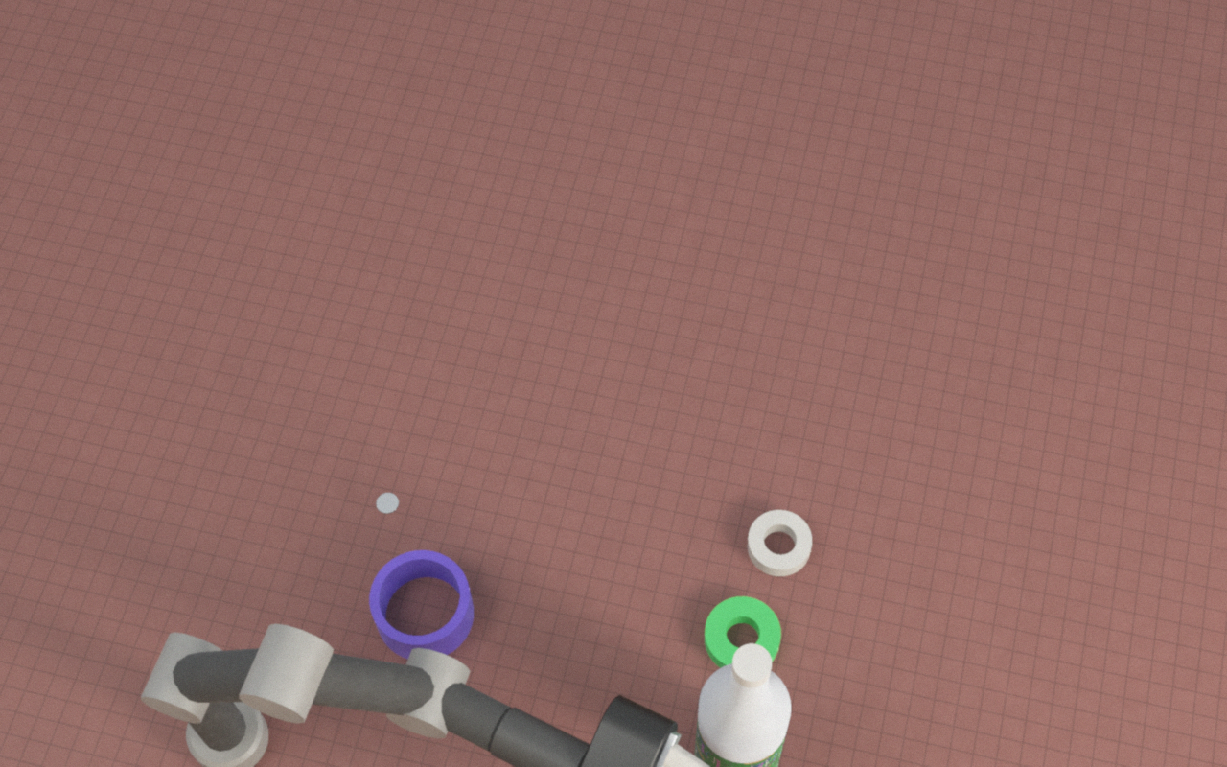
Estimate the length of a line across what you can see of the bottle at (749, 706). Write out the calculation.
Physical size ≈ 7.4 cm
Endpoints: (699, 702), (790, 710)
Size in the image = √((790 − 699)² + (710 − 702)²) = 91 px
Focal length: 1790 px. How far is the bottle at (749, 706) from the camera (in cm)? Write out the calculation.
Depth = focal length × physical size / size in the image = 1790 × 7.4 / 91 = 145.6 cm
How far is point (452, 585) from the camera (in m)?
1.726
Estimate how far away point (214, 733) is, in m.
1.577
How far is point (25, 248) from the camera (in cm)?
191.2
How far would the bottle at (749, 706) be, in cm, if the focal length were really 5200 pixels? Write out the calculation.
Depth = focal length × physical size / size in the image = 5200 × 7.4 / 91 = 422.9 cm
